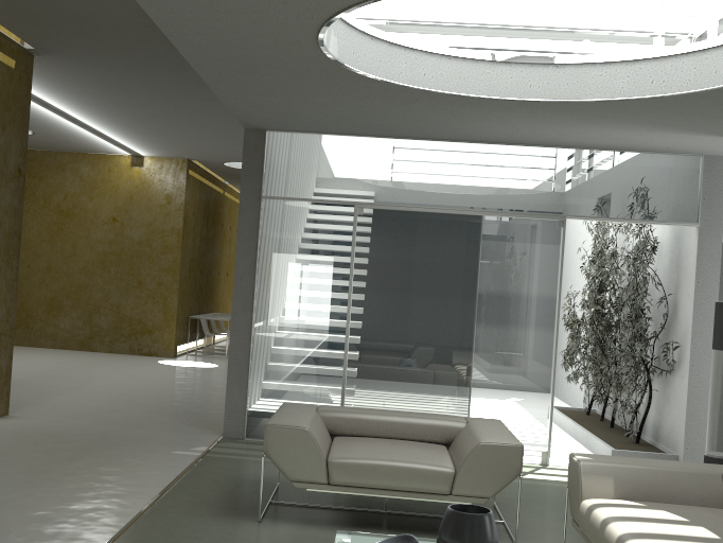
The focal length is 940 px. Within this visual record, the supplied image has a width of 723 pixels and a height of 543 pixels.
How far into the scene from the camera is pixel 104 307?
15347 mm

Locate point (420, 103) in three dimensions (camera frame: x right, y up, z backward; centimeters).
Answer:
(41, 117, -662)

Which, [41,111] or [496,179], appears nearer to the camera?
[496,179]

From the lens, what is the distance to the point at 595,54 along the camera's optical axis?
6110 mm

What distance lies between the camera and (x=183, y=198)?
50.4ft

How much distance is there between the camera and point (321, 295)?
8.14 meters

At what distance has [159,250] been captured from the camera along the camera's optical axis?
50.4ft

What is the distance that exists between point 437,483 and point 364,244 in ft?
10.3

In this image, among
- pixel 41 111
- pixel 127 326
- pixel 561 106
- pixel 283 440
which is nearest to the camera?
pixel 283 440

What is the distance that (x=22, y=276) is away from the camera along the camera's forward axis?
15.4 m

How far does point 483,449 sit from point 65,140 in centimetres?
1062

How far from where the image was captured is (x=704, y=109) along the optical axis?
6292 millimetres

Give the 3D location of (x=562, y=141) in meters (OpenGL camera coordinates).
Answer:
(1.65, 1.07, -7.87)

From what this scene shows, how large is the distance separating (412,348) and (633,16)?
363 cm

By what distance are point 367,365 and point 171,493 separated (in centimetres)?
259

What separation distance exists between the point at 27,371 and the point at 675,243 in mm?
7966

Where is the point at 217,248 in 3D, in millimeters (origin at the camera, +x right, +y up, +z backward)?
(-2895, 459, -18804)

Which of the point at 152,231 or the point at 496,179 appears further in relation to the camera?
the point at 152,231

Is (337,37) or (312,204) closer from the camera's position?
(337,37)

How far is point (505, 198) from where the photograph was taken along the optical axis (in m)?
8.12

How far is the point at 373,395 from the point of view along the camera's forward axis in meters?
8.07

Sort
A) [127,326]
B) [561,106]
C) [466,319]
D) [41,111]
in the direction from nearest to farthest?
[561,106] → [466,319] → [41,111] → [127,326]

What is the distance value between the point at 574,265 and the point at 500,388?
214 inches
